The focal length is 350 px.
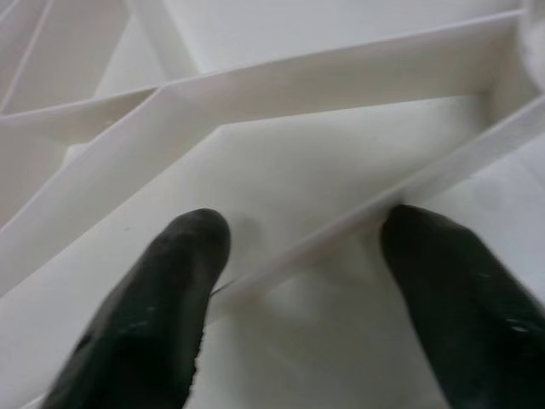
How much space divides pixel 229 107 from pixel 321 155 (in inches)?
1.62

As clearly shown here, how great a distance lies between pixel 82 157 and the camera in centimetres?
13.1

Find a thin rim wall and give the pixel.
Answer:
[341,227]

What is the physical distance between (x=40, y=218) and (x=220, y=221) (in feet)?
0.309

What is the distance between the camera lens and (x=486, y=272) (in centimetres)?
6.4

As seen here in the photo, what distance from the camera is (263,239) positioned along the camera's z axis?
0.115 meters

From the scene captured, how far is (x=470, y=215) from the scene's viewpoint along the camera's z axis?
10.0 centimetres

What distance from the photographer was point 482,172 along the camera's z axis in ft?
0.332

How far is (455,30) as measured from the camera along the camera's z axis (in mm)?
81

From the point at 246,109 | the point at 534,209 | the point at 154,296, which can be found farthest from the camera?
the point at 246,109

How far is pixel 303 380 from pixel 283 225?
0.154 ft

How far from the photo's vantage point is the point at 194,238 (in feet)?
0.265

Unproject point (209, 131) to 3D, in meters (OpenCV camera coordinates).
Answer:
(-0.026, -0.030, 0.141)

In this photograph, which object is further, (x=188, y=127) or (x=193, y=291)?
(x=188, y=127)

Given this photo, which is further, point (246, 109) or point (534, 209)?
point (246, 109)

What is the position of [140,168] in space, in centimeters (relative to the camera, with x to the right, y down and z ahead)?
(-5.4, -1.5, 14.1)

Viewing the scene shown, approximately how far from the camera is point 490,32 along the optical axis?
0.078 metres

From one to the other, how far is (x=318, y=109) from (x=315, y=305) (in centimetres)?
6.7
